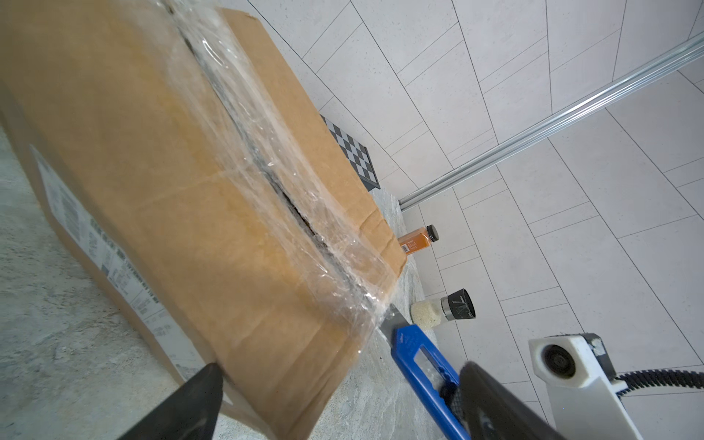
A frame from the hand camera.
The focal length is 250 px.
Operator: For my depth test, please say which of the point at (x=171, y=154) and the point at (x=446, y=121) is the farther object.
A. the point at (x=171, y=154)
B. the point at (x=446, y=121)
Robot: B
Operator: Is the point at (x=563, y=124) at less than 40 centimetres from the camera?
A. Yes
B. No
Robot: B
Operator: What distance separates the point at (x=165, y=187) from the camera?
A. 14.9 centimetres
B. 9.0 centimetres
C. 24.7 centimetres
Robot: B
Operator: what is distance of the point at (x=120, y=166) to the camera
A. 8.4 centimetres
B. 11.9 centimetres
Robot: A
